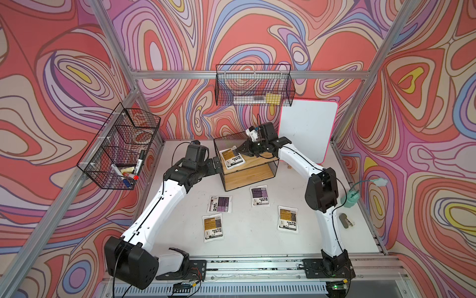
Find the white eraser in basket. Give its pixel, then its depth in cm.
(251, 99), 82.9 cm
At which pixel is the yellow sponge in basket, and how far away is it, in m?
(277, 98), 0.926 m
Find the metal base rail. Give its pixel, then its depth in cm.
(227, 276), 74.0 cm
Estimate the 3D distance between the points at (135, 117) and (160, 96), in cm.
17.4
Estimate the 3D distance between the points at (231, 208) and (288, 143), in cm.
43.5
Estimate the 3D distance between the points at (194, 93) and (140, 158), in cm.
49.5
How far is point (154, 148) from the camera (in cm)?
119.7
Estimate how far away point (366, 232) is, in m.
0.854
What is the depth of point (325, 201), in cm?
58.9
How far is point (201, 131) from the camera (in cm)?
121.9
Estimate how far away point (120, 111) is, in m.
0.812
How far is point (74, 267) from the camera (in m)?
0.609
